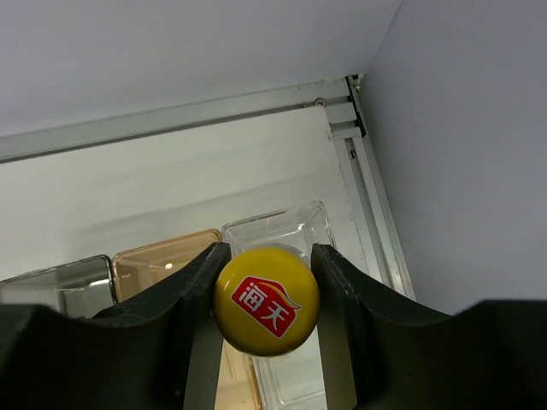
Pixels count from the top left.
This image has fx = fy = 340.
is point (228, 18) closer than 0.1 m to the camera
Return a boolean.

false

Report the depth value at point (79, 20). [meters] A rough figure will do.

0.23 m

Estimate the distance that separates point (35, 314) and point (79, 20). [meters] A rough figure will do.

0.26 m

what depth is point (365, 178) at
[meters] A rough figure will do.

0.35 m

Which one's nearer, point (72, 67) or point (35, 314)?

point (35, 314)

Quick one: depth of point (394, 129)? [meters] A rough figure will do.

0.32 m

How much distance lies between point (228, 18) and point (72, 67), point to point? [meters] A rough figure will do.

0.13 m

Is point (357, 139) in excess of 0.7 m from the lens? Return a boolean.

false

